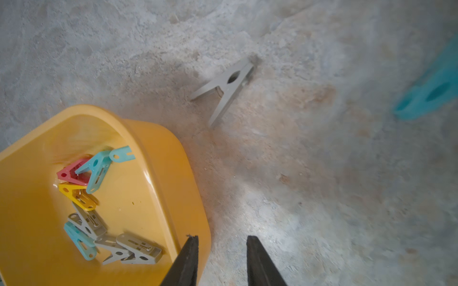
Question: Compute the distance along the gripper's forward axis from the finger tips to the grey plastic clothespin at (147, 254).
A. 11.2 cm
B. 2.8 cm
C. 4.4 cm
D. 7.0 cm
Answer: C

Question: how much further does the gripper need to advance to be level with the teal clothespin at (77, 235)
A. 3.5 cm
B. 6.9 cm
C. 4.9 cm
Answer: B

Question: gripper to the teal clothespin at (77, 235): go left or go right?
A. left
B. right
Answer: A

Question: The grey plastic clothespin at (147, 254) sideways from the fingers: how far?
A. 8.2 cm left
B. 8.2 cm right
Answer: A

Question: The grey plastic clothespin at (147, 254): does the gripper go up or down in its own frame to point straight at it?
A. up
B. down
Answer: B

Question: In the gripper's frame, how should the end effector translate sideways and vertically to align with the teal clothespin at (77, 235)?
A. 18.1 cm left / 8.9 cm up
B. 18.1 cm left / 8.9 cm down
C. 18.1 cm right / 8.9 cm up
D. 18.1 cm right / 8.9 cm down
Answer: B

